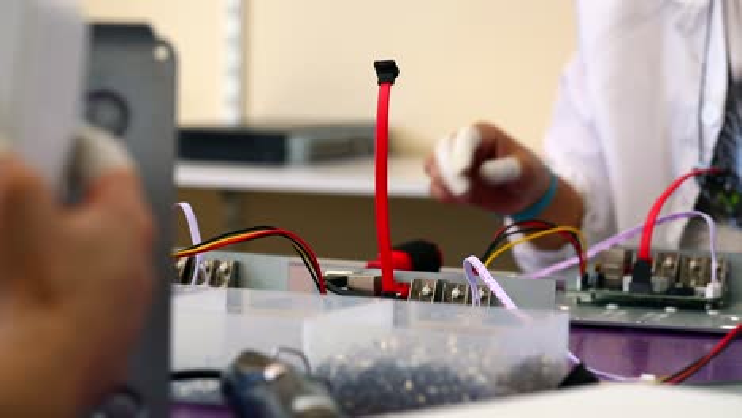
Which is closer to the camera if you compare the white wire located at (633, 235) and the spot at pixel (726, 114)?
The white wire located at (633, 235)
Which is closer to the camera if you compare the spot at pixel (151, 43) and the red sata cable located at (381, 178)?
The spot at pixel (151, 43)
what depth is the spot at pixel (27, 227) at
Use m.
Approx. 0.977 metres
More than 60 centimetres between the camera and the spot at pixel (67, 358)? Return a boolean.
True
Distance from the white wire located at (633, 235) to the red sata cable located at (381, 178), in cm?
Approx. 61.6 centimetres
